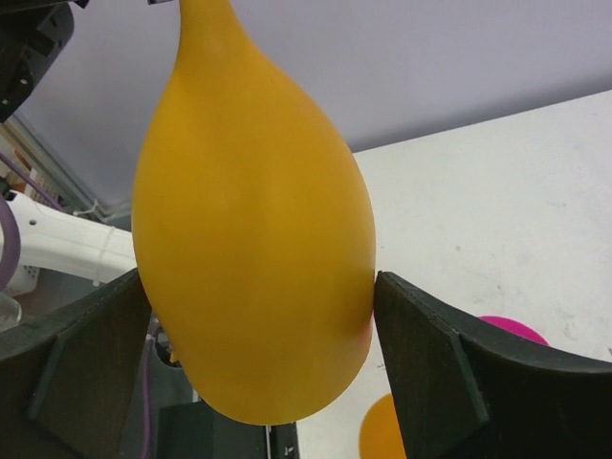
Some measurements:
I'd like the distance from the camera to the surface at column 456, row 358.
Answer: About 8.8 cm.
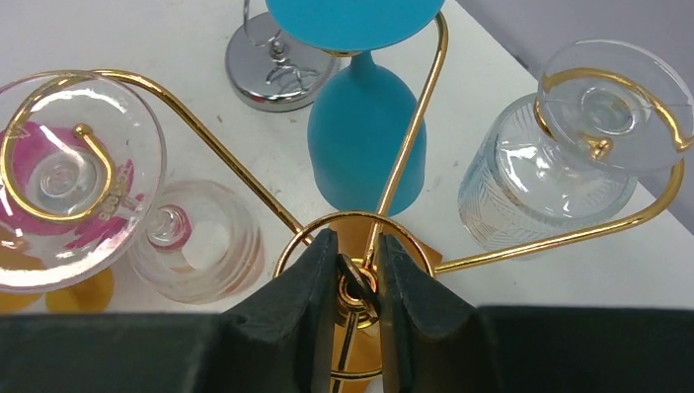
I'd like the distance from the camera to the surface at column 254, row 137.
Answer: About 53.2 cm.
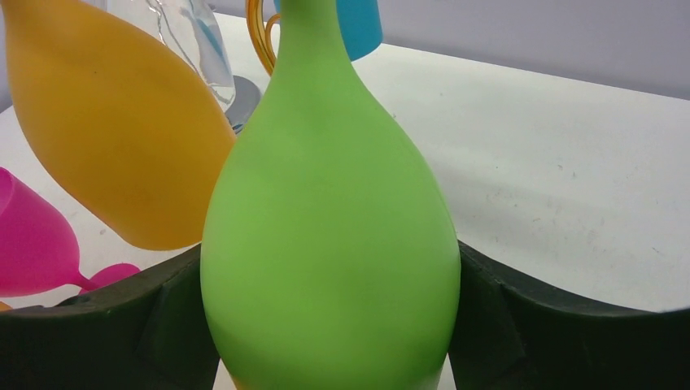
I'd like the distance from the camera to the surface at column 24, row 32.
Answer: About 11.6 cm.
